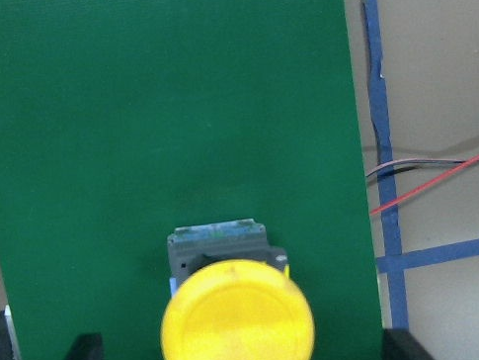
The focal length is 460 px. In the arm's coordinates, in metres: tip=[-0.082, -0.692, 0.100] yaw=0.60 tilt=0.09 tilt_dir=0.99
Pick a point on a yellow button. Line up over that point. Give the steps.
Yellow button: pixel (237, 329)
Spot straight below the gripper: (239, 341)
Gap right in the image ≈ -0.003 m
Gap up in the image ≈ 0.011 m
Image right, in the arm's axes = (cos(yaw), sin(yaw)) = (cos(0.60), sin(0.60)) = (0.825, 0.565)
Image up, in the arm's axes = (-sin(yaw), cos(yaw)) = (-0.565, 0.825)
Move = gap right × image right + gap up × image up = -0.003 × (0.825, 0.565) + 0.011 × (-0.565, 0.825) = (-0.009, 0.007) m
New position = tip + move = (-0.082, -0.692) + (-0.009, 0.007) = (-0.091, -0.685) m
Distance to move = √((-0.009)² + 0.007²) = 0.011 m
Lined up before the move (within 0.02 m)? 0.011 < 0.02, so yes
